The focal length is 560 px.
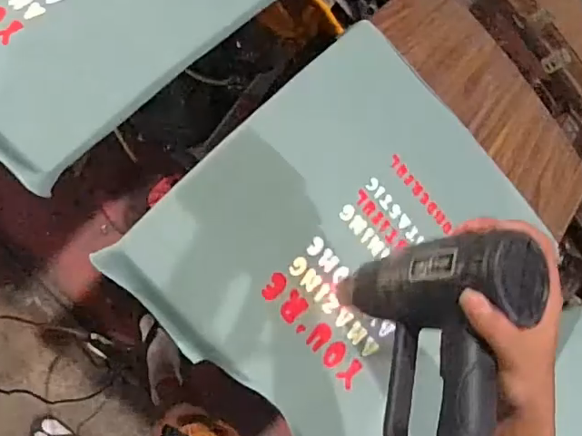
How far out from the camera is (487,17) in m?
0.82

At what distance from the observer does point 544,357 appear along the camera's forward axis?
366 millimetres

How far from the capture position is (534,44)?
2.619 ft

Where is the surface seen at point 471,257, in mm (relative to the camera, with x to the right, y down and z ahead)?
(123, 22, 366)

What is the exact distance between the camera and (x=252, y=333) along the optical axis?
52.6 centimetres

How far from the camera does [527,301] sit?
358mm

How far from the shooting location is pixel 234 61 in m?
1.03

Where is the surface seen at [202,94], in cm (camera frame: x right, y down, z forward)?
(-15.5, -23.2, 102.1)

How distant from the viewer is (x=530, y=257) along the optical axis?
363 mm

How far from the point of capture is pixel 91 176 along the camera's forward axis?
1396 mm

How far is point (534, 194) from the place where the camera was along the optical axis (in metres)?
0.74

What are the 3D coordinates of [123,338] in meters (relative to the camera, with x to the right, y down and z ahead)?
(-0.407, 0.293, 1.300)
